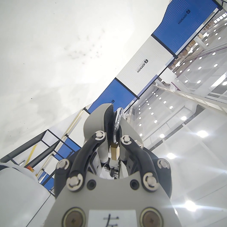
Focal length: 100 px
- camera to the spot at (20,120) distance pls
Tell me briefly.
- Looks like 0.19 m.
- camera to the spot at (141,3) distance pls
Tell me briefly.
- Looks like 0.20 m.
- camera to the spot at (210,77) distance pls
Tell me briefly.
- Looks like 8.28 m.
- camera to the spot at (165,121) distance pls
Tell me briefly.
- Looks like 9.63 m.
- camera to the spot at (226,82) distance pls
Tell me briefly.
- Looks like 7.19 m.
